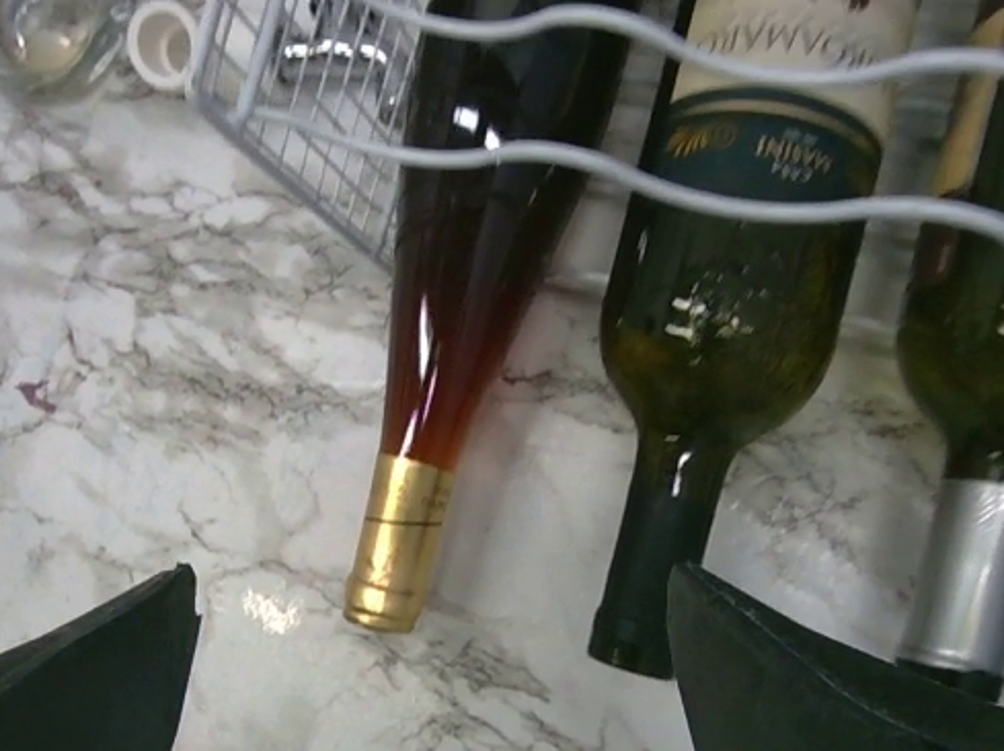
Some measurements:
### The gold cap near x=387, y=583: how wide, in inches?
1 inch

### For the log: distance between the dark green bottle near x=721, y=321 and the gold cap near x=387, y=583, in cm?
14 centimeters

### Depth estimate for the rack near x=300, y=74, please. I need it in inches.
14 inches

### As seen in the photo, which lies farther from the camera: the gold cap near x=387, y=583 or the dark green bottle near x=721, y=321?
the gold cap

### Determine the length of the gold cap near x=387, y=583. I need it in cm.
6 centimeters

